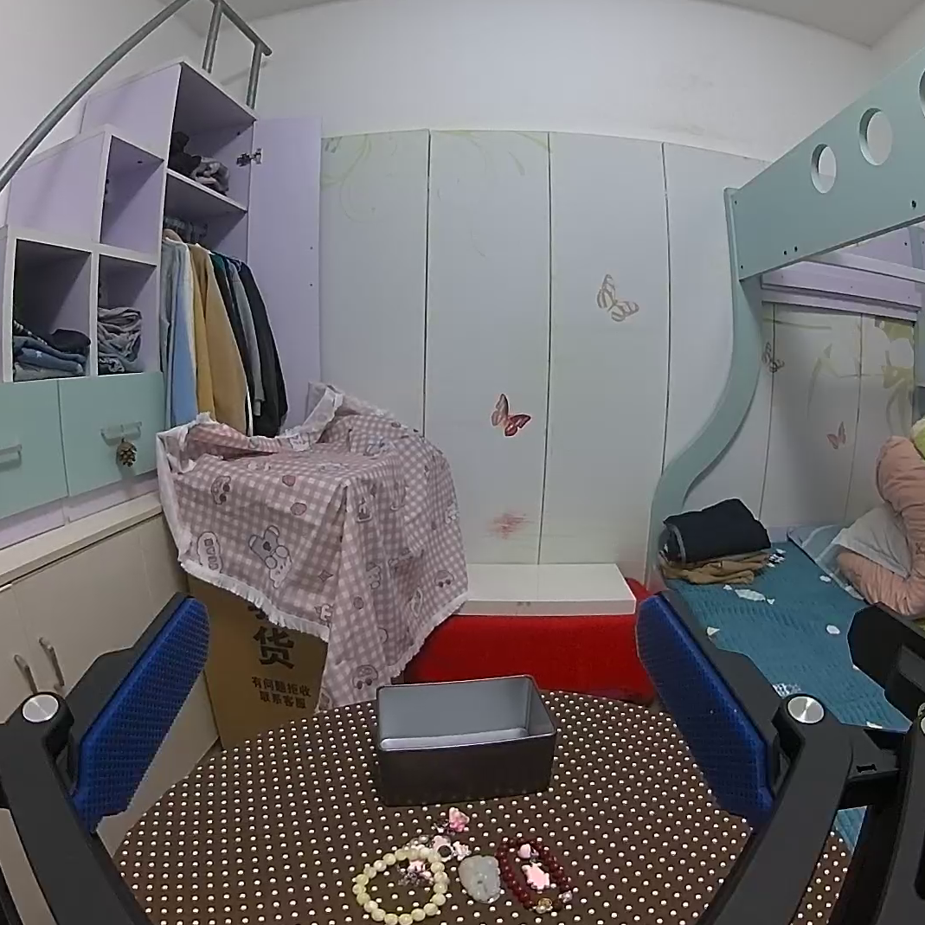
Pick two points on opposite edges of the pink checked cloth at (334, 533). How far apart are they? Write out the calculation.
Real size ≈ 75.5 cm
Edges: (228, 427), (432, 630)
Apparent size = √((432 - 228)² + (630 - 427)²) = 288 px
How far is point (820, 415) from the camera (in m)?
1.530
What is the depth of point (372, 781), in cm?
40.6
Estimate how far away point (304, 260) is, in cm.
167.4
